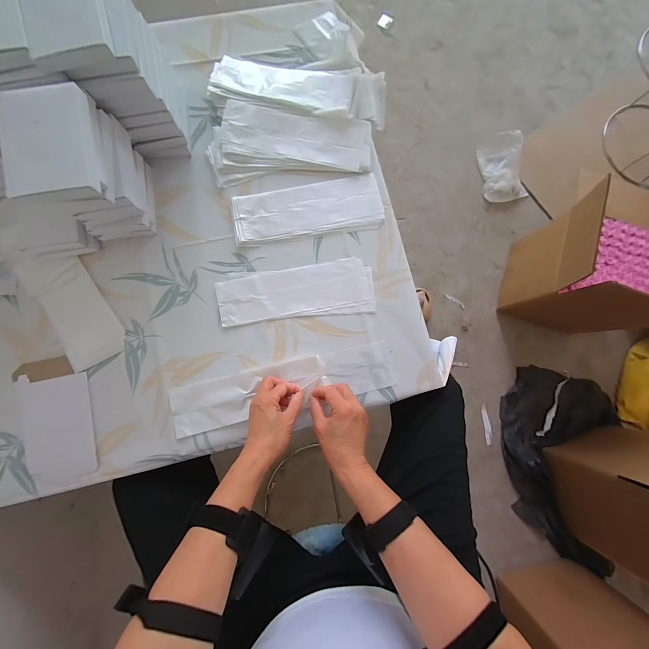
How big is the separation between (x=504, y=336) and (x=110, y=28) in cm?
110.1

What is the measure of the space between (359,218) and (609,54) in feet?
4.475

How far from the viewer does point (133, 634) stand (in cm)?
21.7

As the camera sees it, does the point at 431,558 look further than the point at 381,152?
No

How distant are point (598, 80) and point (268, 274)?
4.698 ft

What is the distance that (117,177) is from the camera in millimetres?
371

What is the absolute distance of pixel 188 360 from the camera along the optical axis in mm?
454

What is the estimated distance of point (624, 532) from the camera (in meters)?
0.676

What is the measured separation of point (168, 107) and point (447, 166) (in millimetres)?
890

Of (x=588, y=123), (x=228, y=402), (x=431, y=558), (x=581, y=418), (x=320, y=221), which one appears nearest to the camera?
(x=431, y=558)

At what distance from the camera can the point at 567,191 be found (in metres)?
0.924

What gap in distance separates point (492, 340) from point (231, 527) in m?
0.912

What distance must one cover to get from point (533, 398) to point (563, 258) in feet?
1.473

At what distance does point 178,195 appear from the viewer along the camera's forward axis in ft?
1.555

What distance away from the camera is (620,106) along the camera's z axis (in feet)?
3.124

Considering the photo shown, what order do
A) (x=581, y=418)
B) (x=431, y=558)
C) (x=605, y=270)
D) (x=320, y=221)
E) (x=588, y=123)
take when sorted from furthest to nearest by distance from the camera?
(x=588, y=123) > (x=581, y=418) > (x=605, y=270) > (x=320, y=221) > (x=431, y=558)

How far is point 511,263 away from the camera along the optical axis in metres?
0.913

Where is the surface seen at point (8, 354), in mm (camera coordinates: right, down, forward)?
(-485, 46, 426)

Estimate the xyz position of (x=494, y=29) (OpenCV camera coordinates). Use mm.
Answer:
(615, -1067, 1007)

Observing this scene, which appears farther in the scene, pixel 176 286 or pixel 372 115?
pixel 372 115

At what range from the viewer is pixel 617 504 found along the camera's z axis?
26.49 inches

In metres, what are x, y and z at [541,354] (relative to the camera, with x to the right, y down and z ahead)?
(0.701, 0.097, 0.900)

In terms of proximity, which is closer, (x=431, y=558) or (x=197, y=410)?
(x=431, y=558)
